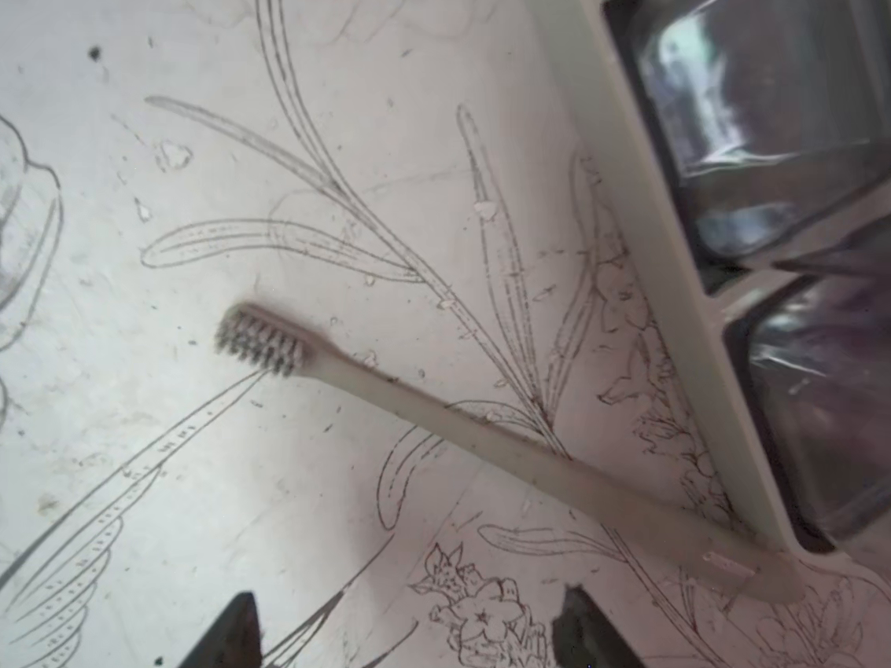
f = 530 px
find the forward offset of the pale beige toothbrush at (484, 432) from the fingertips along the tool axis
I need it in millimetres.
50 millimetres.
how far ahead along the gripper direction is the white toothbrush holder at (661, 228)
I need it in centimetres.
6.1 centimetres.
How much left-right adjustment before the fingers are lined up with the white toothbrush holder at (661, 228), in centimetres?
Right by 5.9 centimetres.
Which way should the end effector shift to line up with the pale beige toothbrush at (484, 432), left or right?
Right.
